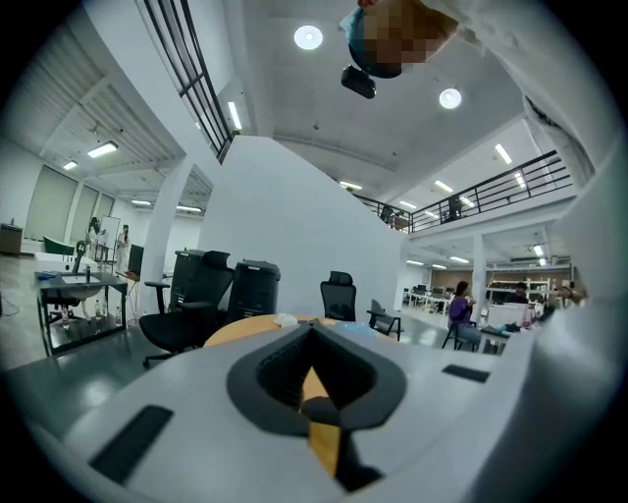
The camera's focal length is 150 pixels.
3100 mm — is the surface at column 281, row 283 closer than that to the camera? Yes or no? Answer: yes
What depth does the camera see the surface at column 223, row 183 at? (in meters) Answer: About 2.149 m.
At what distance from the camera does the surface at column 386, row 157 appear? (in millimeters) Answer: Its depth is about 4285 mm.
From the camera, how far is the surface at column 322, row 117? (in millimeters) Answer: Estimated at 3413 mm.
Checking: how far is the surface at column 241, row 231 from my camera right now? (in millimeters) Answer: That's 2131 mm.
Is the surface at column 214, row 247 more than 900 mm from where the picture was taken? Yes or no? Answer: yes
